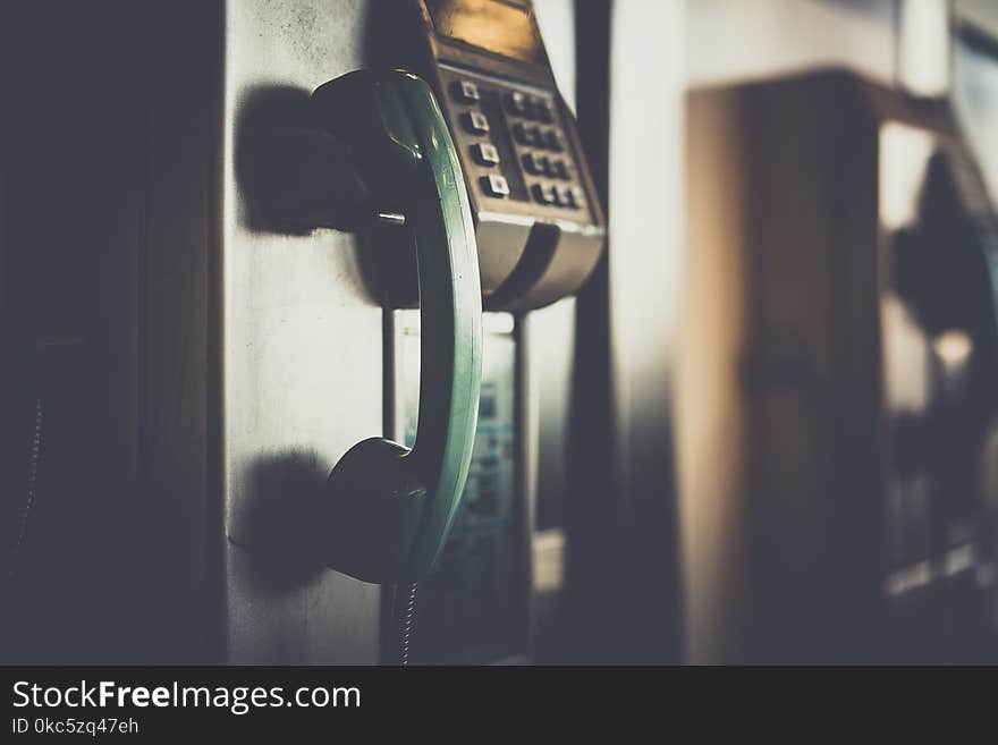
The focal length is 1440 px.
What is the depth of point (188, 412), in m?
0.58
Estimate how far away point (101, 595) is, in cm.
61.9
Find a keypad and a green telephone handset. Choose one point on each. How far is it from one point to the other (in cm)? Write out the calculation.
Keypad: at (518, 152), depth ≈ 64.2 cm
Green telephone handset: at (434, 202), depth ≈ 58.7 cm
Gap across the image ≈ 4.5 cm
Depth gap = 64.2 − 58.7 = 5.5 cm
Total distance = √(gap across the image² + depth gap²) = √(4.5² + 5.5²) = 7.1 cm
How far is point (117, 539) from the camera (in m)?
0.61
